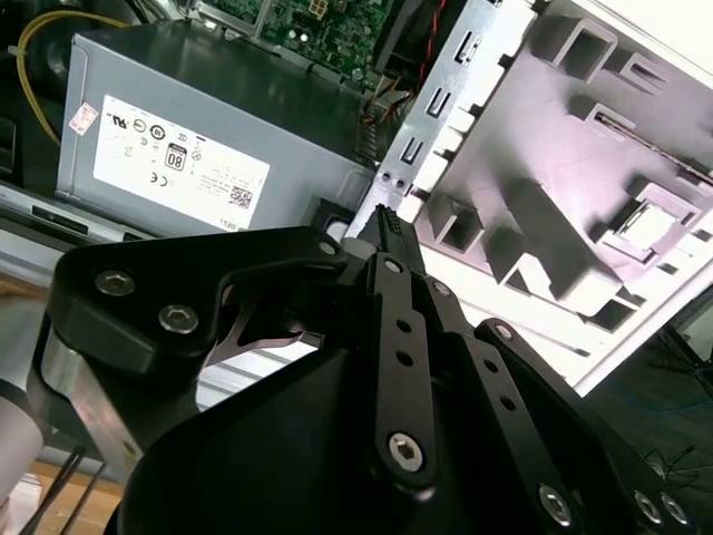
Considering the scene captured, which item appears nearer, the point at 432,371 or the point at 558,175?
the point at 432,371

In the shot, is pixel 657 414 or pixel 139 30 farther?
pixel 657 414

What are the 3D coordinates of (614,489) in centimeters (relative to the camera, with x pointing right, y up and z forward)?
(4.8, -4.1, 8.0)

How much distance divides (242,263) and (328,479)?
5.1cm

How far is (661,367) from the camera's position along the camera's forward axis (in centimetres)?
158.3

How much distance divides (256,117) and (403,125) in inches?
2.61

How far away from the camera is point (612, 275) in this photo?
25.1 centimetres

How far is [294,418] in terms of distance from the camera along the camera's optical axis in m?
0.071

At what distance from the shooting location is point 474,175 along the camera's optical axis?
0.367 m

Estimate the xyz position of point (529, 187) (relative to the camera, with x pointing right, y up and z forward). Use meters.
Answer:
(0.144, 0.063, 0.363)

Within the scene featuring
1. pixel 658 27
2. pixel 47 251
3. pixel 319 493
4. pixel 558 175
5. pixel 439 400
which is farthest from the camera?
pixel 558 175

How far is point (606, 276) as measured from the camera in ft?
0.817

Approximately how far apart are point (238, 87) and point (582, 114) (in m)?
0.248

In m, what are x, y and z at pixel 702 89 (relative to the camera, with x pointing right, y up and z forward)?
(0.257, 0.129, 0.323)

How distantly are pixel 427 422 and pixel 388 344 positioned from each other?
0.019 metres

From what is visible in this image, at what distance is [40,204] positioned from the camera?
8.38 inches

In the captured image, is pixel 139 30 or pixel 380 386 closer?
pixel 380 386

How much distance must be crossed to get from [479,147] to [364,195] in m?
0.186

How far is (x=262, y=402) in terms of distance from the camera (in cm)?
7.1

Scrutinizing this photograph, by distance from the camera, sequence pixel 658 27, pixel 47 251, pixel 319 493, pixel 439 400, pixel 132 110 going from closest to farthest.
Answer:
pixel 319 493, pixel 439 400, pixel 132 110, pixel 47 251, pixel 658 27

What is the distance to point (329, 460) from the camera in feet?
0.219

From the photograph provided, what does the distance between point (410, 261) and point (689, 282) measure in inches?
16.45

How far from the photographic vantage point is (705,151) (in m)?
0.347
